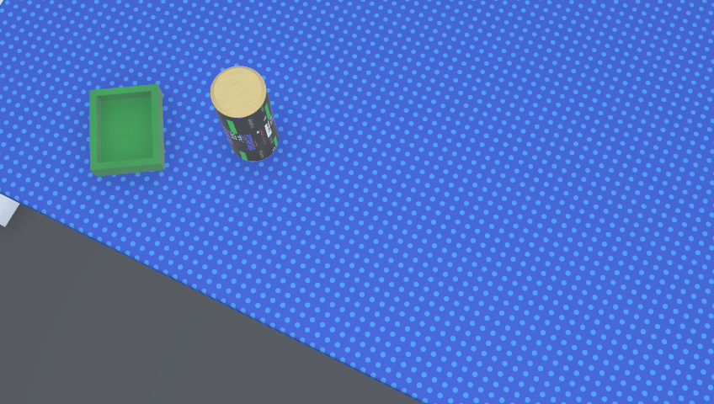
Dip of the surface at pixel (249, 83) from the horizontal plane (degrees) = 0
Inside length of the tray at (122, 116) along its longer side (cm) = 7.8
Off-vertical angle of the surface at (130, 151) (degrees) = 90
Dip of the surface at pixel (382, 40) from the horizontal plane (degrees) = 0
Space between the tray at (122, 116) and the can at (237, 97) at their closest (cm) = 7.3
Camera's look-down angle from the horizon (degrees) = 74
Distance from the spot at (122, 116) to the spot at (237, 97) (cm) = 19.6
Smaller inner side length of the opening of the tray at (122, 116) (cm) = 5.9
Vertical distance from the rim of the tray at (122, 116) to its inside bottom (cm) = 1.4
